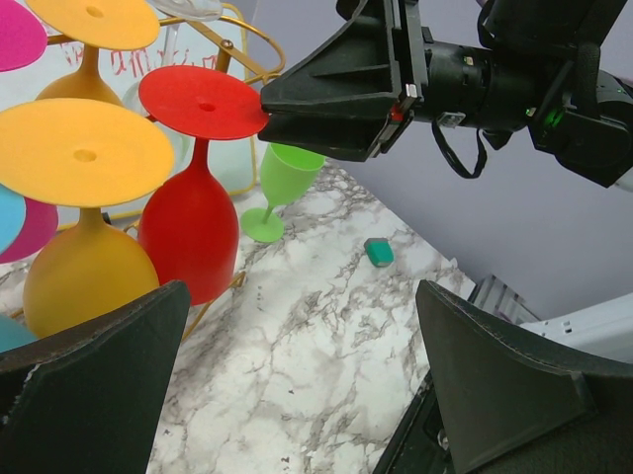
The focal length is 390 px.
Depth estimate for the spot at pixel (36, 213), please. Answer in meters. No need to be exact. 0.28
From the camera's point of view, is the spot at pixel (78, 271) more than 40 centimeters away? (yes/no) no
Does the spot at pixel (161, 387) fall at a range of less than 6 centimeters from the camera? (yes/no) no
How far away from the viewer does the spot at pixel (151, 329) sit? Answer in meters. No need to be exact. 0.12
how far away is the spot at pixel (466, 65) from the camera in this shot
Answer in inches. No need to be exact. 10
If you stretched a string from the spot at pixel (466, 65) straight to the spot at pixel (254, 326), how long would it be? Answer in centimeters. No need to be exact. 41
